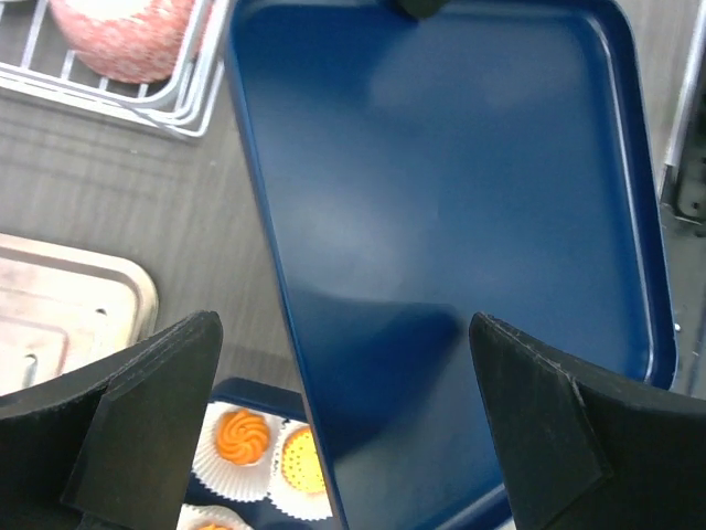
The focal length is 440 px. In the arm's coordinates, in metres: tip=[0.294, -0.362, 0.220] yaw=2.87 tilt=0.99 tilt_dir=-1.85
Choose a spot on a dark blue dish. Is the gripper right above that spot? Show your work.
Dark blue dish: at (263, 398)
Where the gripper would land: (344, 320)
Error right in the image ~ -0.055 m
Error up in the image ~ -0.057 m
Image right, in the arm's axes = (cos(yaw), sin(yaw)) = (cos(2.87), sin(2.87)) = (-0.963, 0.268)
Image up, in the arm's axes = (-sin(yaw), cos(yaw)) = (-0.268, -0.963)
Move = error right * image right + error up * image up = -0.055 * (-0.963, 0.268) + (-0.057) * (-0.268, -0.963) = (0.068, 0.040) m
Goal = tip + move = (0.294, -0.362) + (0.068, 0.040) = (0.362, -0.322) m
Distance to move = sqrt(0.068**2 + 0.040**2) = 0.079 m
Lined up (within 0.02 m)? 0.079 >= 0.02, so no
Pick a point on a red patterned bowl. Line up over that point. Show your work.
Red patterned bowl: at (126, 39)
Where the gripper would land: (344, 320)
Error right in the image ~ -0.150 m
Error up in the image ~ 0.189 m
Image right, in the arm's axes = (cos(yaw), sin(yaw)) = (cos(2.87), sin(2.87)) = (-0.963, 0.268)
Image up, in the arm's axes = (-sin(yaw), cos(yaw)) = (-0.268, -0.963)
Move = error right * image right + error up * image up = -0.150 * (-0.963, 0.268) + 0.189 * (-0.268, -0.963) = (0.094, -0.222) m
Goal = tip + move = (0.294, -0.362) + (0.094, -0.222) = (0.388, -0.584) m
Distance to move = sqrt(0.094**2 + (-0.222)**2) = 0.241 m
Lined up to begin with (within 0.02 m)? 0.241 >= 0.02, so no
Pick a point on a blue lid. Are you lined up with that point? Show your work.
Blue lid: at (449, 165)
Where the gripper would land: (344, 320)
Error right in the image ~ 0.038 m
Error up in the image ~ 0.055 m
Image right, in the arm's axes = (cos(yaw), sin(yaw)) = (cos(2.87), sin(2.87)) = (-0.963, 0.268)
Image up, in the arm's axes = (-sin(yaw), cos(yaw)) = (-0.268, -0.963)
Move = error right * image right + error up * image up = 0.038 * (-0.963, 0.268) + 0.055 * (-0.268, -0.963) = (-0.051, -0.043) m
Goal = tip + move = (0.294, -0.362) + (-0.051, -0.043) = (0.243, -0.405) m
Distance to move = sqrt((-0.051)**2 + (-0.043)**2) = 0.067 m
Lined up (within 0.02 m)? 0.067 >= 0.02, so no
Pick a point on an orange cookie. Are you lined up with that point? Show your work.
Orange cookie: at (244, 431)
Where the gripper would land: (344, 320)
Error right in the image ~ -0.073 m
Error up in the image ~ -0.086 m
Image right, in the arm's axes = (cos(yaw), sin(yaw)) = (cos(2.87), sin(2.87)) = (-0.963, 0.268)
Image up, in the arm's axes = (-sin(yaw), cos(yaw)) = (-0.268, -0.963)
Move = error right * image right + error up * image up = -0.073 * (-0.963, 0.268) + (-0.086) * (-0.268, -0.963) = (0.093, 0.063) m
Goal = tip + move = (0.294, -0.362) + (0.093, 0.063) = (0.387, -0.299) m
Distance to move = sqrt(0.093**2 + 0.063**2) = 0.112 m
Lined up (within 0.02 m)? 0.112 >= 0.02, so no
